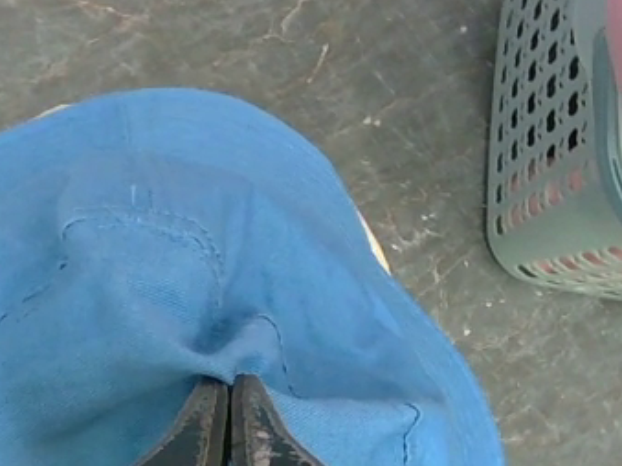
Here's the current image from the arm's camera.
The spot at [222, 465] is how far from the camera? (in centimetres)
It's 9.8cm away.

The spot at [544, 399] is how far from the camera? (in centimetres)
It's 50.3cm away.

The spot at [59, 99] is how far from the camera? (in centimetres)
It's 46.1cm away.

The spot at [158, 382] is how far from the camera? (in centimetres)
It's 15.2cm away.

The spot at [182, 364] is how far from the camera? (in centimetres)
It's 15.0cm away.

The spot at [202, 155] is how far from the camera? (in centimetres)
It's 17.4cm away.

